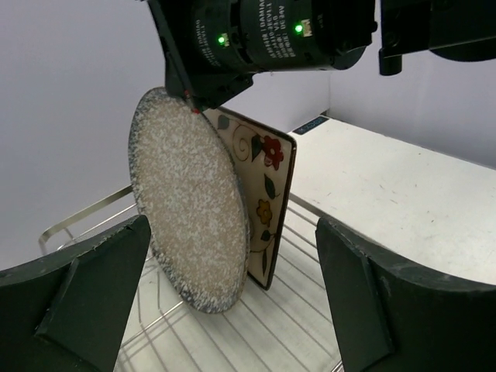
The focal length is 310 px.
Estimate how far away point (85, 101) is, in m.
0.478
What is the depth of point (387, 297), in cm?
7.6
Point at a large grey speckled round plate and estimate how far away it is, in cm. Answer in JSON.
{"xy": [184, 181], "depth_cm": 36.4}
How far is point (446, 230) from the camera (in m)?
0.468
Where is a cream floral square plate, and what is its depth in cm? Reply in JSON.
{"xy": [262, 150], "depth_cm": 36.4}
